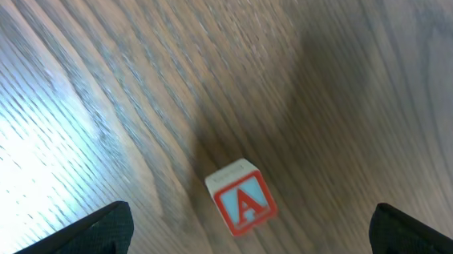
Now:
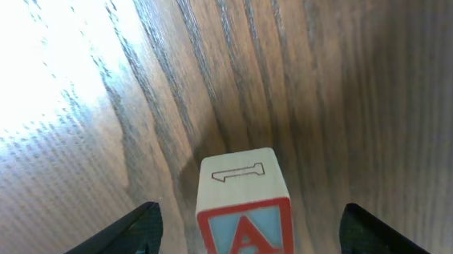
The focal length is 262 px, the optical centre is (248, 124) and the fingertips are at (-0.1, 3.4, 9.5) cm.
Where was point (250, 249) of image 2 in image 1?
[250, 212]
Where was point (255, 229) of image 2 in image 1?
[247, 196]
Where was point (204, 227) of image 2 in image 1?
[219, 203]
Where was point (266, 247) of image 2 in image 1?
[258, 207]
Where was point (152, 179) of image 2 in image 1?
[177, 204]
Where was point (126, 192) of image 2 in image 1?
[162, 219]
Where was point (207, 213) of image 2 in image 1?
[217, 193]
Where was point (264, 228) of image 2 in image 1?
[252, 194]
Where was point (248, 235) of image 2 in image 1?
[245, 201]
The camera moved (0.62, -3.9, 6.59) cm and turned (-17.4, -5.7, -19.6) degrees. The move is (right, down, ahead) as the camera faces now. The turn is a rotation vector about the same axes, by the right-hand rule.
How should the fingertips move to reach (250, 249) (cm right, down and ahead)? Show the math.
Same point in image 1: (250, 212)
Lens distortion: small
Corrected for the turn = (250, 212) rotated by (17.4, 5.7, 19.6) degrees = (260, 131)
Disparity in y = 131 − 249 = -118 px
Pixels from centre = 131 − 124 = 7 px
Depth = (focal length × move down − pixels from centre × move ahead) / disparity = (262 × (-3.9) − 7 × 6.59) / (-118) = (-1021.8 − 46.13) / (-118) = -1067.93 / (-118) = 9.1 cm
Right of the camera = (x − centre x) × depth / focal length = (250 − 248) × 9.1 / 262 = 0.1 cm
Down from the camera = (y − centre y) × depth / focal length = (249 − 124) × 9.1 / 262 = 4.3 cm
From the fingertips = (right, down, depth) − fingertips = (0.1, 4.3, 9.1) − (-0.1, 3.4, 9.5) = (0.2, 0.9, -0.4) cm
Would the fingertips close on that exact spot? yes
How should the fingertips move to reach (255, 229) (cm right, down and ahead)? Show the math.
Same point in image 1: (247, 196)
Lens distortion: small
Corrected for the turn = (247, 196) rotated by (17.4, 5.7, 19.6) degrees = (262, 116)
Disparity in y = 116 − 229 = -113 px
Pixels from centre = 116 − 124 = -8 px
Depth = (focal length × move down − pixels from centre × move ahead) / disparity = (262 × (-3.9) − (-8) × 6.59) / (-113) = (-1021.8 − (-52.72)) / (-113) = -969.08 / (-113) = 8.6 cm
Right of the camera = (x − centre x) × depth / focal length = (255 − 248) × 8.6 / 262 = 0.2 cm
Down from the camera = (y − centre y) × depth / focal length = (229 − 124) × 8.6 / 262 = 3.4 cm
From the fingertips = (right, down, depth) − fingertips = (0.2, 3.4, 8.6) − (-0.1, 3.4, 9.5) = (0.3, 0.0, -0.9) cm
Would the fingertips close on that exact spot? yes
